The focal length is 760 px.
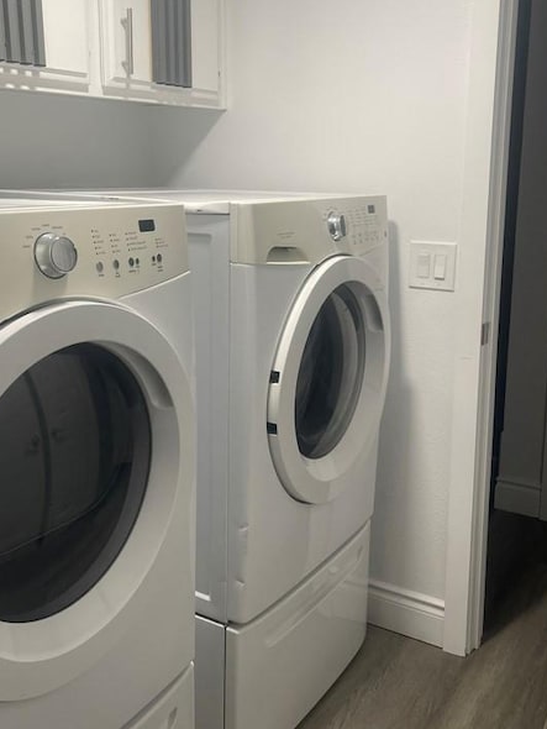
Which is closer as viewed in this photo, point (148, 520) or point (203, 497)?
point (148, 520)

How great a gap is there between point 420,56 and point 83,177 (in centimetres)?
101

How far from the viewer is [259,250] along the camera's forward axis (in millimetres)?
1491

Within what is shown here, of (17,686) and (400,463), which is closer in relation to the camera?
(17,686)

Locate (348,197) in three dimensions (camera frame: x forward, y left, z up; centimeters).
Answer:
(177, -18, 39)

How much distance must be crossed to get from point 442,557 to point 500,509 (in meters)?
0.99

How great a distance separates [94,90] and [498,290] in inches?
46.2

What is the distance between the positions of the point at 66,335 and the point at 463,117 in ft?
4.39

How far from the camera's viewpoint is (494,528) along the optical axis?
9.77 ft

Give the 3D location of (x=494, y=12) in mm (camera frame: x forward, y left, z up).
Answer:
(1839, -541, 860)

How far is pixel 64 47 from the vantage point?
5.37ft

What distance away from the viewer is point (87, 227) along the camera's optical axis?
108 cm

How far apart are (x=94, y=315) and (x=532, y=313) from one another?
2.23 metres

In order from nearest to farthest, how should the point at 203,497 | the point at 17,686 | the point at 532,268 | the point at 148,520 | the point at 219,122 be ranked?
the point at 17,686 < the point at 148,520 < the point at 203,497 < the point at 219,122 < the point at 532,268

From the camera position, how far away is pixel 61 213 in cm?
104

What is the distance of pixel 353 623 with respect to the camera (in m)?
2.13

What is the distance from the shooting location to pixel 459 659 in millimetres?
2227

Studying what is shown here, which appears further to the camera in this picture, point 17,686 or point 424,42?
point 424,42

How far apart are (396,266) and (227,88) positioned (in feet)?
2.49

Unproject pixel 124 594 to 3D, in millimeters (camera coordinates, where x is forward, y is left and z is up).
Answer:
(1255, 245, -375)

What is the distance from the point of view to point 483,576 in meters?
2.25

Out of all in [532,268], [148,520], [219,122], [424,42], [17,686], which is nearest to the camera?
[17,686]

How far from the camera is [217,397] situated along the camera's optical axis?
156cm
